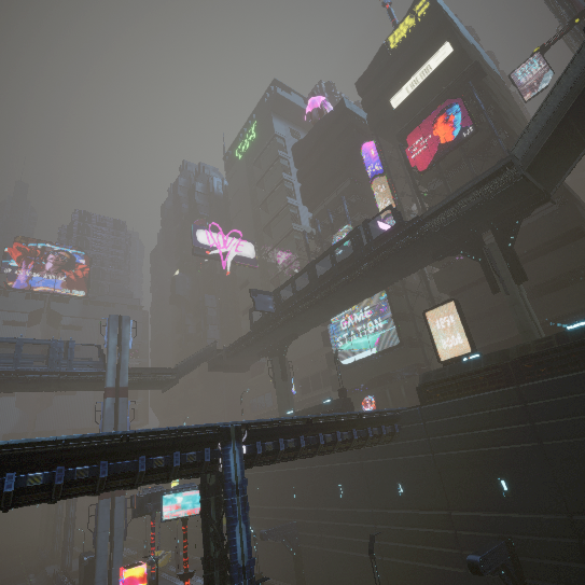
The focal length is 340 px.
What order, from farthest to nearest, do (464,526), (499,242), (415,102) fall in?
(415,102) > (499,242) > (464,526)

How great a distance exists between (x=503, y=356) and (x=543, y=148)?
1199 cm

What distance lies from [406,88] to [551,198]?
25164mm

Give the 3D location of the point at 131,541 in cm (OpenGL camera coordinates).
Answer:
(-2921, -4532, -6011)

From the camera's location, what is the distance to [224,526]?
120 feet

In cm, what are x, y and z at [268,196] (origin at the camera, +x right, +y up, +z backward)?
(-494, 1968, -7233)

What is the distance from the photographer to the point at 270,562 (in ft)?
103

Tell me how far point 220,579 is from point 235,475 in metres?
4.84

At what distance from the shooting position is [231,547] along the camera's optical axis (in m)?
13.5

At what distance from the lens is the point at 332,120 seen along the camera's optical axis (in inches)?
2021

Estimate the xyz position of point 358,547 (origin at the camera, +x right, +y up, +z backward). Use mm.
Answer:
(4723, -18387, -23976)

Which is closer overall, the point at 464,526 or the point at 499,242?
the point at 464,526

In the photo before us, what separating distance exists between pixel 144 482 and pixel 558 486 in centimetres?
1890

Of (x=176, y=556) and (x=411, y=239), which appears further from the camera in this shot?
(x=176, y=556)

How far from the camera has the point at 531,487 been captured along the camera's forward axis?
666 inches

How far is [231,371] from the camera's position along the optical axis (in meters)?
49.6

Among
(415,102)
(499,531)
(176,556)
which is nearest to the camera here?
(499,531)

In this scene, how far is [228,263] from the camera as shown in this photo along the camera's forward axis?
218 feet

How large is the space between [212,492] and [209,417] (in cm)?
6649

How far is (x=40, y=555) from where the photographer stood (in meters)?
56.6

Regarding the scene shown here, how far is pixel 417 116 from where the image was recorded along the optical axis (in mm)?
38734

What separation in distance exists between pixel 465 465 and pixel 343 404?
1108 cm

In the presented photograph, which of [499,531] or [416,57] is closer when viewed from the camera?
[499,531]
